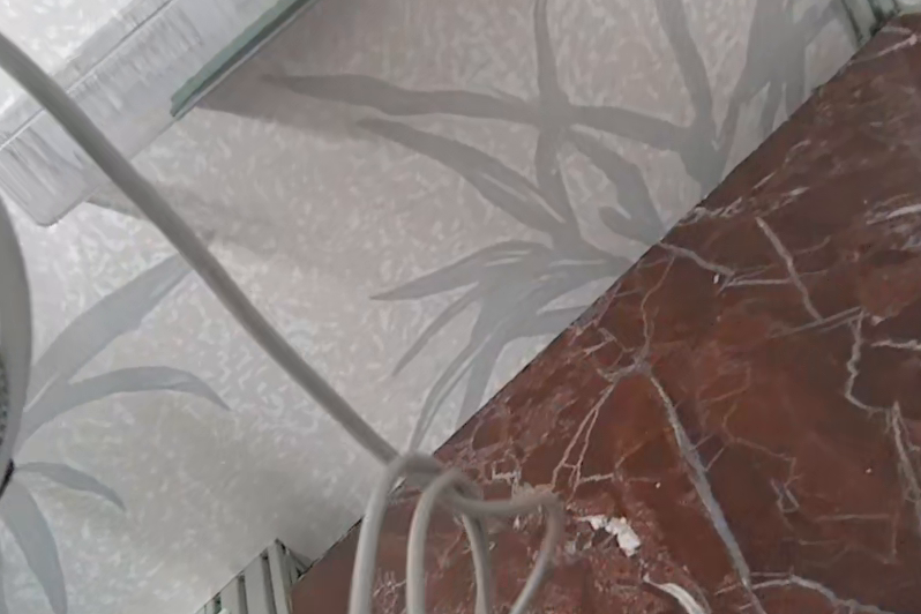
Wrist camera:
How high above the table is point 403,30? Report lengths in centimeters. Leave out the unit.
25.5
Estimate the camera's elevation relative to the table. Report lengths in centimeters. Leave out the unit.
33.3
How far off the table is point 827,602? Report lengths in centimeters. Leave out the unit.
0.0
